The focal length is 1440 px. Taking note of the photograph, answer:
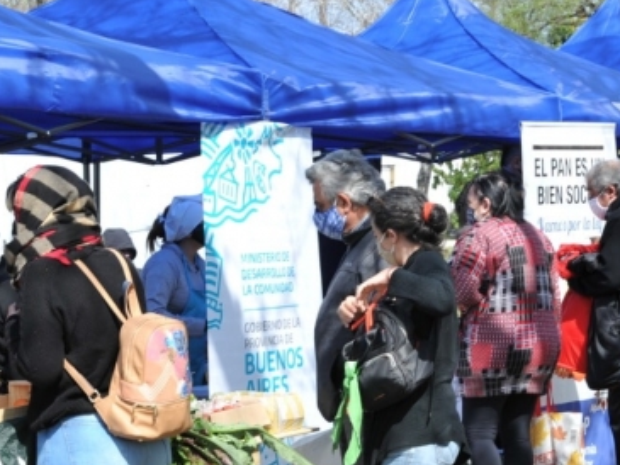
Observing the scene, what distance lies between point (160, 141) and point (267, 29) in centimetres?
106

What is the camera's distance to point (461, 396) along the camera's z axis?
691 centimetres

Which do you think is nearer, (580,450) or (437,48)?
(580,450)

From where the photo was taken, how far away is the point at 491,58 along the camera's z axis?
31.7 ft

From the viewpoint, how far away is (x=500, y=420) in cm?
667

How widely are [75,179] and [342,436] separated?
4.24 feet

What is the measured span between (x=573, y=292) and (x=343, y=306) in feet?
10.5

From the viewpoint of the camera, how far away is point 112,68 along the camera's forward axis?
574cm

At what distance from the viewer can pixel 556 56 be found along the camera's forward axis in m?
10.2

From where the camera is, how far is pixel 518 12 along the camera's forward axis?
3182 centimetres

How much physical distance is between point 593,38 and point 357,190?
8005 mm

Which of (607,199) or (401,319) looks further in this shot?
(607,199)

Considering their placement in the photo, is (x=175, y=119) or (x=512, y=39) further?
(x=512, y=39)

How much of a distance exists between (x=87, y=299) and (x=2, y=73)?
1608mm

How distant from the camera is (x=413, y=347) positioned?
4.48 metres

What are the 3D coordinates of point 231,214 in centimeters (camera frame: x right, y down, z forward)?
(-35, -8, 642)

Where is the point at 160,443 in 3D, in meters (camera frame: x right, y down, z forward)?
(-0.42, 0.60, 4.07)

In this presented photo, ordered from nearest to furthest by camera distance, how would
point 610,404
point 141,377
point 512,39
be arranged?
point 141,377 < point 610,404 < point 512,39

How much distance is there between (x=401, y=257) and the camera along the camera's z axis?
15.3ft

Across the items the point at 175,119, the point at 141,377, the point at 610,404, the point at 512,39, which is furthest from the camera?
the point at 512,39

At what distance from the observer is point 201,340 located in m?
8.00

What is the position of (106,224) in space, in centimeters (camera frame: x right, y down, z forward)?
(-167, -6, 1187)

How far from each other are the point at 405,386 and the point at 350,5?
70.6ft
